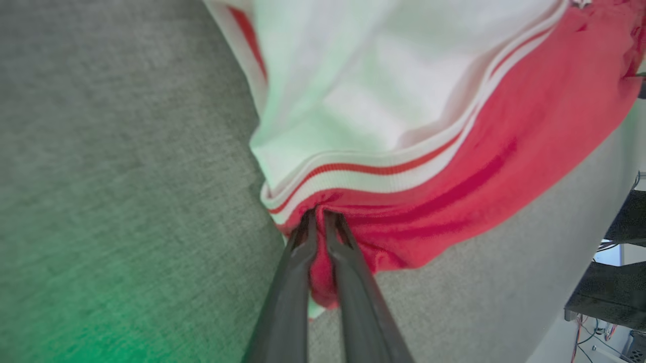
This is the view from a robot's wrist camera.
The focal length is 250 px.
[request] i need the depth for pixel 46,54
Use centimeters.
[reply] 6.0cm
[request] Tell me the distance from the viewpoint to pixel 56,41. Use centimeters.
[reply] 6.0cm
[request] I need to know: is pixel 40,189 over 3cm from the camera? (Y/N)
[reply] Y
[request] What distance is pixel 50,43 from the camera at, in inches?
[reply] 2.4in
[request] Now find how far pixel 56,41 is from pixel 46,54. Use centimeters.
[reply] 0.5cm
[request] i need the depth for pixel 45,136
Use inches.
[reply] 2.4in
